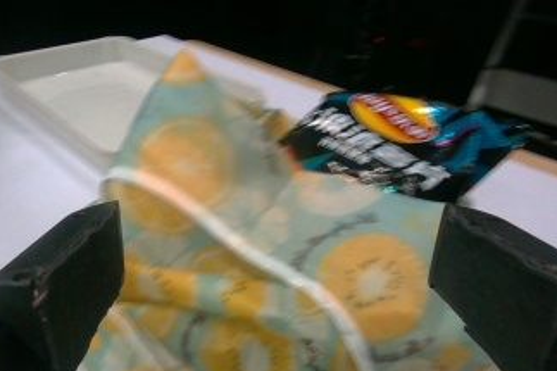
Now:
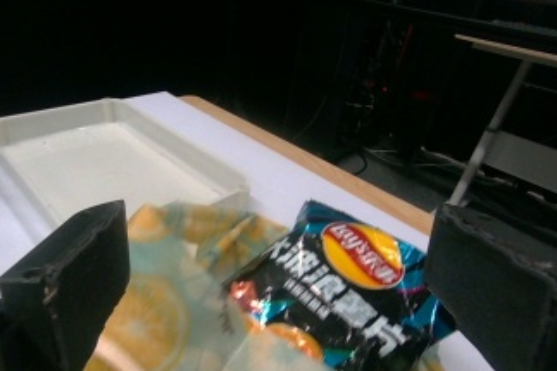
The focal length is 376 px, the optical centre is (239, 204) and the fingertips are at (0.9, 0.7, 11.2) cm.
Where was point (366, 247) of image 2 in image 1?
[398, 110]
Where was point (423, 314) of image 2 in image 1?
[462, 156]
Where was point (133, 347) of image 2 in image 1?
[185, 182]
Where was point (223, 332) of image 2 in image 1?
[269, 172]
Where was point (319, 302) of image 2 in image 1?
[358, 151]
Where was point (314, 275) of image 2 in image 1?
[349, 131]
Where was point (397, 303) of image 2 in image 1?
[434, 151]
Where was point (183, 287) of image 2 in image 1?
[228, 128]
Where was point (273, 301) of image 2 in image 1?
[312, 157]
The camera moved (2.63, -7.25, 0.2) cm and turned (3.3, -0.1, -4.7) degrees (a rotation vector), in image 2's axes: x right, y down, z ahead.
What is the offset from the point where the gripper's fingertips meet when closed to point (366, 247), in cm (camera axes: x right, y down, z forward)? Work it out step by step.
Match in image 1: (398, 110)
Lens distortion: small
With the camera's turn undone = (398, 110) rotated by (-3.3, 0.1, 4.7) degrees = (403, 146)
Disparity in y = 146 - 247 = -101 px
Pixels from centre = 146 - 204 = -58 px
Depth = (focal length · move down - pixels from centre · move ahead) / disparity = (376 · (-7.25) - (-58) · 0.2) / (-101) = (-2726 - (-11.6)) / (-101) = -2714.4 / (-101) = 26.9 cm
Right of the camera = (x - centre x) · depth / focal length = (366 - 239) · 26.9 / 376 = 9.1 cm
Down from the camera = (y - centre y) · depth / focal length = (247 - 204) · 26.9 / 376 = 3.1 cm
Offset = (right, down, depth) - fingertips = (9.1, 3.1, 26.9) - (0.9, 0.7, 11.2) = (8.2, 2.4, 15.7) cm
Is that point where the fingertips would close? no
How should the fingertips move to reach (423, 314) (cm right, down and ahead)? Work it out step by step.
Match in image 1: (462, 156)
Lens distortion: small
With the camera's turn undone = (462, 156) rotated by (-3.3, 0.1, 4.7) degrees = (464, 196)
Disparity in y = 196 - 314 = -118 px
Pixels from centre = 196 - 204 = -8 px
Depth = (focal length · move down - pixels from centre · move ahead) / disparity = (376 · (-7.25) - (-8) · 0.2) / (-118) = (-2726 - (-1.6)) / (-118) = -2724.4 / (-118) = 23.1 cm
Right of the camera = (x - centre x) · depth / focal length = (423 - 239) · 23.1 / 376 = 11.3 cm
Down from the camera = (y - centre y) · depth / focal length = (314 - 204) · 23.1 / 376 = 6.8 cm
Offset = (right, down, depth) - fingertips = (11.3, 6.8, 23.1) - (0.9, 0.7, 11.2) = (10.4, 6.1, 11.9) cm
Is that point where the fingertips would close? no
